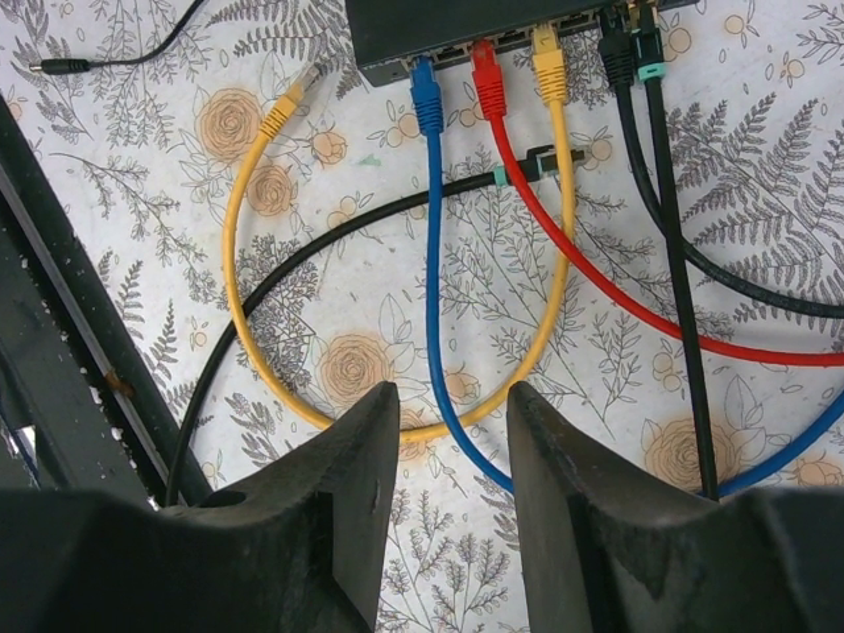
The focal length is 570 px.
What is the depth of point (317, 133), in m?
0.295
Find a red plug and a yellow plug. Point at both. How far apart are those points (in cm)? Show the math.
Red plug: at (485, 69), depth ≈ 25.9 cm
Yellow plug: at (549, 62), depth ≈ 25.5 cm
Difference across the image ≈ 2.8 cm
Depth difference = 25.9 - 25.5 = 0.4 cm
Distance = sqrt(difference across the image^2 + depth difference^2) = sqrt(2.8^2 + 0.4^2) = 2.8 cm
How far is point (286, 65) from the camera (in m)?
0.296
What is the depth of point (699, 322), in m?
0.267
